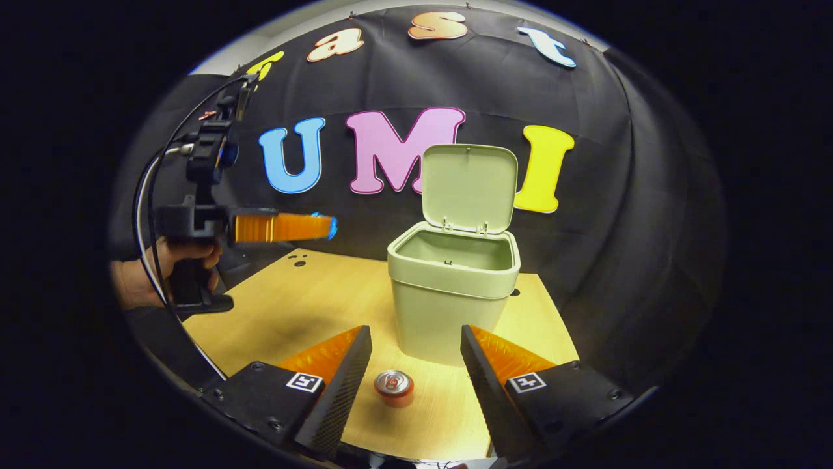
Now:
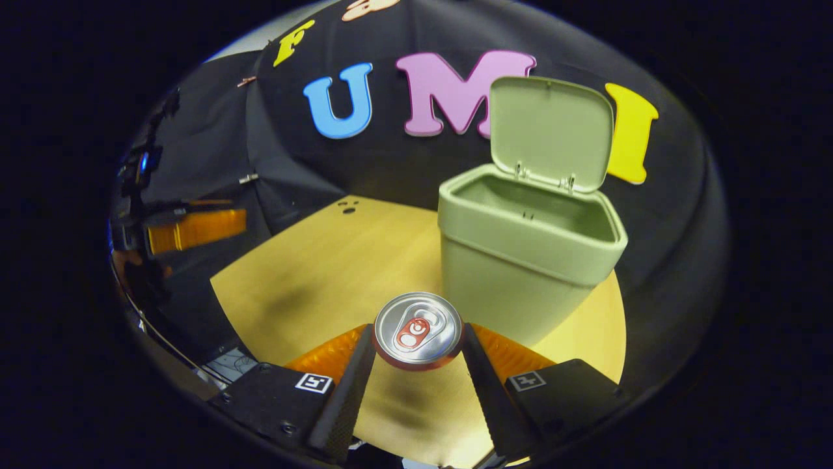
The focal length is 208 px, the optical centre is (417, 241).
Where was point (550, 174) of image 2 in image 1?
[468, 223]
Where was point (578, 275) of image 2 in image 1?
[493, 294]
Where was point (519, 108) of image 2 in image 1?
[445, 171]
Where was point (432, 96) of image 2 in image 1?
[375, 157]
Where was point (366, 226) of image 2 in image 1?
[319, 277]
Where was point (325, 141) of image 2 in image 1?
[276, 195]
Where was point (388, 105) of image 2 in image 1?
[337, 162]
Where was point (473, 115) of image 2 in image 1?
[408, 174]
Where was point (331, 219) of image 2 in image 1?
[284, 271]
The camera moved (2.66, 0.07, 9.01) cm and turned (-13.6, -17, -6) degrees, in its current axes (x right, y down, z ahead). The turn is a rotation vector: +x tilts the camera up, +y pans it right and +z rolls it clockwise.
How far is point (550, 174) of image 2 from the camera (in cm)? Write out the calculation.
Match in image 1: (468, 223)
Lens distortion: too large to triangulate
Depth by eye ≈ 25.7 cm
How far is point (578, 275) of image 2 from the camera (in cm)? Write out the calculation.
Match in image 1: (493, 294)
Lens distortion: too large to triangulate
Depth by eye ≈ 13.7 cm
